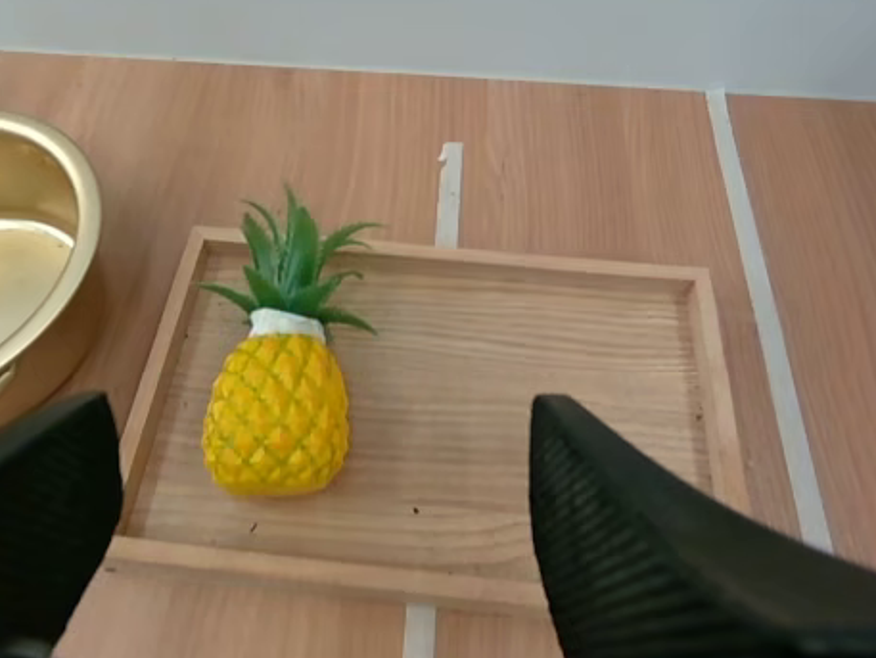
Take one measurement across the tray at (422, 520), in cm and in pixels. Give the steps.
Real span ≈ 15.6 cm
Edges: (422, 598), (451, 250)
Span in the image = √((451 − 422)² + (598 − 250)²) = 349 px
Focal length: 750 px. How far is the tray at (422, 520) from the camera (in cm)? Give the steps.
Distance from the camera = focal length × real span / span in the image = 750 × 15.6 / 349 = 33.5 cm
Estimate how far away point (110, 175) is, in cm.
42.8
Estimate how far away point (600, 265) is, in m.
0.363
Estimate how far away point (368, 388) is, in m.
0.342
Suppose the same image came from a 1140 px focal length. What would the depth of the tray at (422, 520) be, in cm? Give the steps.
Distance from the camera = focal length × real span / span in the image = 1140 × 15.6 / 349 = 51.0 cm
